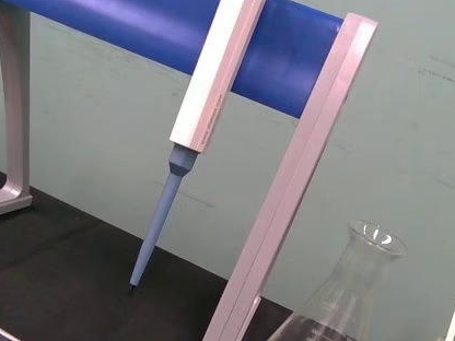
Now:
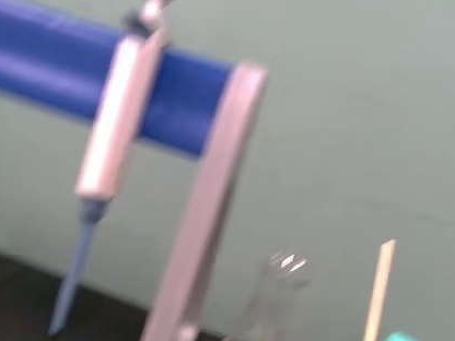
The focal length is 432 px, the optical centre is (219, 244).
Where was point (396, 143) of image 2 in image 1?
out of view
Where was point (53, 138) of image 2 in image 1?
[117, 93]
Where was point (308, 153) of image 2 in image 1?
[384, 125]
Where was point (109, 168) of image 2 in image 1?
[204, 120]
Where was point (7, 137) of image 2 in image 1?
[72, 89]
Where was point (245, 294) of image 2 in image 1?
[300, 267]
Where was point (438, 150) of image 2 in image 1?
out of view
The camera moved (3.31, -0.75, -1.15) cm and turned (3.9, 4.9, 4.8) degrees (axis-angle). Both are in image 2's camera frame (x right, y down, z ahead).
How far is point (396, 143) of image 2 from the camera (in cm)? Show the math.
In image 1: out of view, so can't triangulate
Depth by eye ≈ 61.7 cm
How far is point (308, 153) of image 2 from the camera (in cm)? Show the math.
In image 1: (384, 125)
Lens distortion: small
With the camera's turn undone = (384, 125) rotated by (-3.9, -4.9, -4.8) degrees = (332, 148)
Disparity in x = 332 - 308 = 24 px
Pixels from centre = 332 - 219 = 113 px
Depth = (focal length * move right - pixels from centre * move ahead) / disparity = (432 * 3.31 - 113 * (-1.15)) / 24 = (1429.92 - (-129.95)) / 24 = 1559.87 / 24 = 65.0 cm
